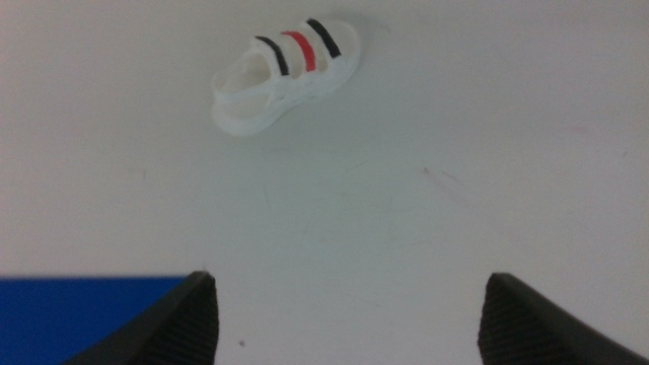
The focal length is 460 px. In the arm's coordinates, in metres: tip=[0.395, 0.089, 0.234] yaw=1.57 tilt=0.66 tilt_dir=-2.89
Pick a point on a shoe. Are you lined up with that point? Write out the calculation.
Shoe: at (286, 73)
Where the gripper would land if lowered straight down: (391, 311)
Gap right in the image ~ -0.068 m
Gap up in the image ~ 0.164 m
Image right, in the arm's axes = (cos(yaw), sin(yaw)) = (cos(1.57), sin(1.57)) = (0.001, 1.000)
Image up, in the arm's axes = (-sin(yaw), cos(yaw)) = (-1.000, 0.001)
Move = gap right * image right + gap up * image up = -0.068 * (0.001, 1.000) + 0.164 * (-1.000, 0.001) = (-0.164, -0.068) m
Goal = tip + move = (0.395, 0.089) + (-0.164, -0.068) = (0.231, 0.021) m
Distance to move = sqrt((-0.164)**2 + (-0.068)**2) = 0.178 m
Lined up (within 0.02 m)? 0.178 >= 0.02, so no
